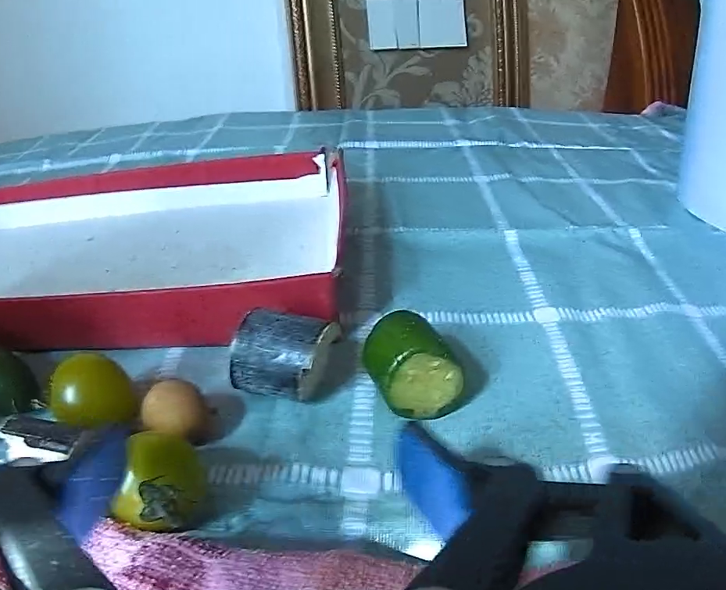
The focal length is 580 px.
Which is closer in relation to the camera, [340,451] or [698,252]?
[340,451]

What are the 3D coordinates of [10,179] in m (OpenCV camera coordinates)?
(-0.370, -0.125, 0.532)

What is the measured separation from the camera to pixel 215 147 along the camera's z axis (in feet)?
1.89

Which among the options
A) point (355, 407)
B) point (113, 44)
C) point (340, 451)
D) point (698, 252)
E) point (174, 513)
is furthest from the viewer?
point (113, 44)

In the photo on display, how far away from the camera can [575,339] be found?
0.26 meters

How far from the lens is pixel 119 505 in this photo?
15.6 cm

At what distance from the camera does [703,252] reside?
341 mm

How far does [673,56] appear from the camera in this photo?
3.097ft

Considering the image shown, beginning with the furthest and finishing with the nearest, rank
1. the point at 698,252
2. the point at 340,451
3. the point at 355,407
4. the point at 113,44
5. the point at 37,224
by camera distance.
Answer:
the point at 113,44 > the point at 37,224 > the point at 698,252 > the point at 355,407 > the point at 340,451

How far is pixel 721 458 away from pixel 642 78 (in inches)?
37.81

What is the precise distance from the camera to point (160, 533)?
0.516 ft

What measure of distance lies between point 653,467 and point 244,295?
181 mm

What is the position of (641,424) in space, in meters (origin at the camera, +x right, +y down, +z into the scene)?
(0.113, 0.051, 0.211)

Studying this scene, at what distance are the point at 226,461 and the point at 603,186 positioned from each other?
1.248ft

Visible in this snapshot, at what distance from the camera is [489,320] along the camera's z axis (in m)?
0.28

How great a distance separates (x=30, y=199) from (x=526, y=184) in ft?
1.29

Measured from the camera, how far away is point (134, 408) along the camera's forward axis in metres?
0.20

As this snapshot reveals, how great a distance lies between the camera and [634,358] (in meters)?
0.25

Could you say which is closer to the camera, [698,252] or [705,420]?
[705,420]

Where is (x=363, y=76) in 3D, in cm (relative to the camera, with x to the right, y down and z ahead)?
(0.8, -35.6, 91.2)

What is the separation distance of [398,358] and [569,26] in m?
1.05

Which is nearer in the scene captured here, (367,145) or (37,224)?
(37,224)

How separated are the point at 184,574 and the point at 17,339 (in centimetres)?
17.5
